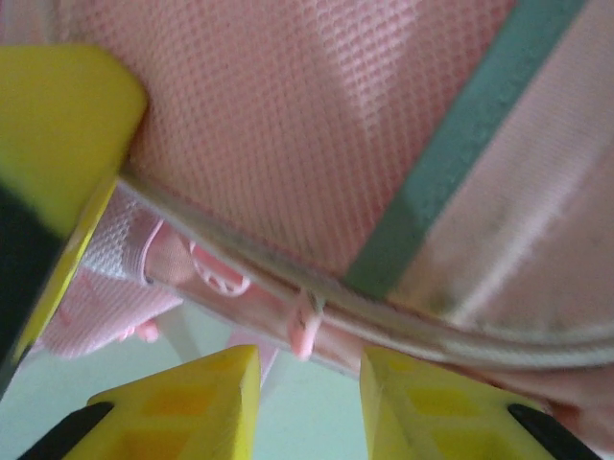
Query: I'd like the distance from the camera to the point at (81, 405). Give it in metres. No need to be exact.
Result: roughly 0.25 metres
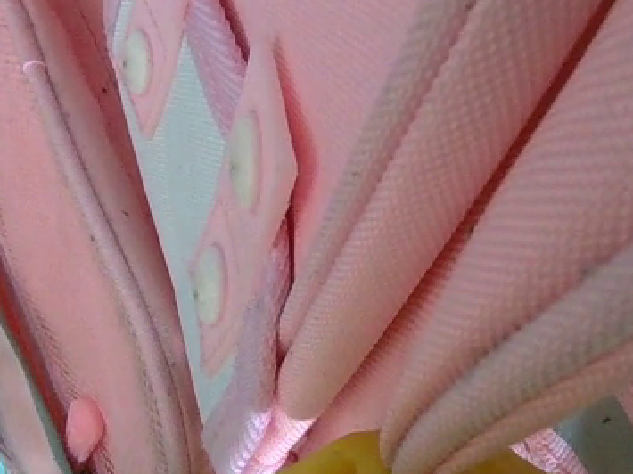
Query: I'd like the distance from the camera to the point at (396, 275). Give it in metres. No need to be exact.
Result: roughly 0.08 metres
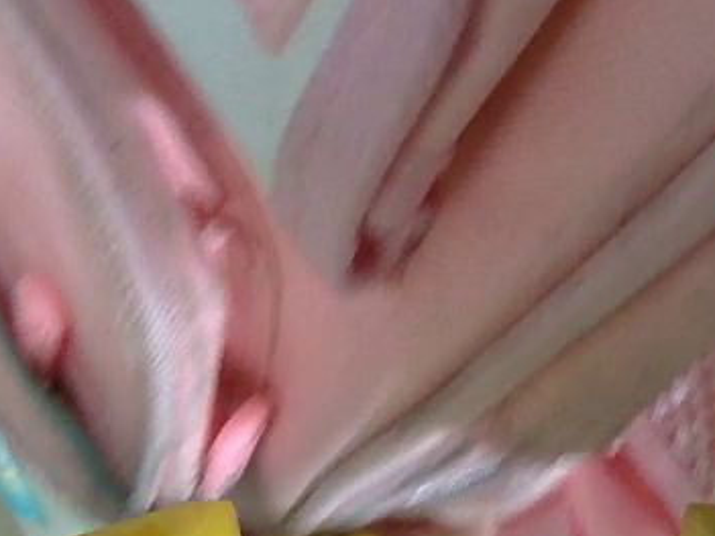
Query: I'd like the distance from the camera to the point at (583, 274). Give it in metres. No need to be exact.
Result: roughly 0.09 metres
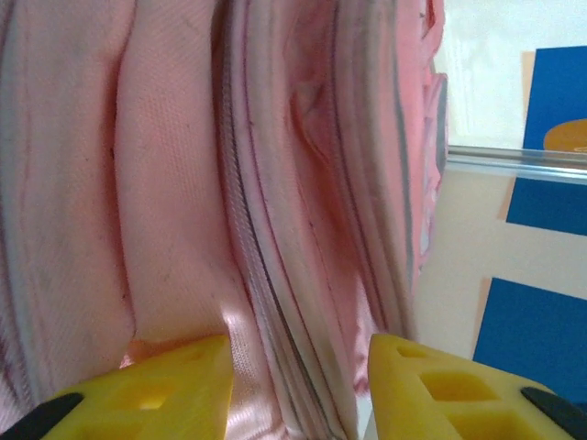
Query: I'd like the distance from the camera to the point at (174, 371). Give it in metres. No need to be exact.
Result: roughly 0.07 metres
